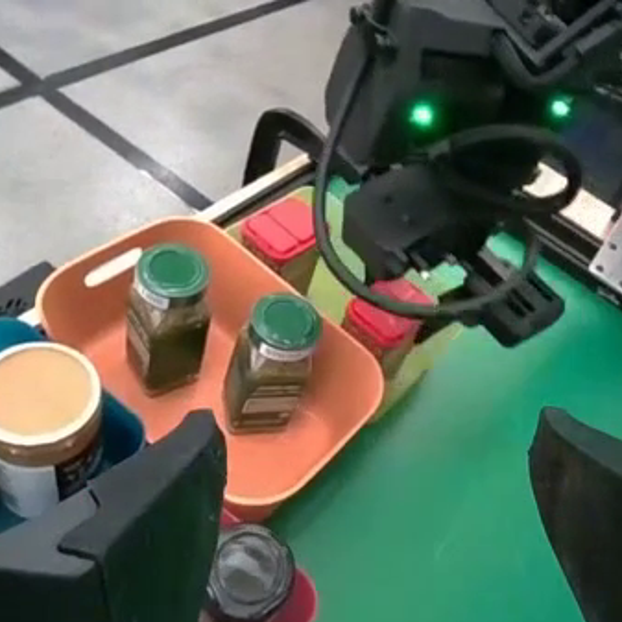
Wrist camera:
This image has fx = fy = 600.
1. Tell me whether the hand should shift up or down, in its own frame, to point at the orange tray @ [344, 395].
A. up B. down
B.
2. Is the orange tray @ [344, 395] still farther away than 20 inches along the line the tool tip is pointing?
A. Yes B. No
B.
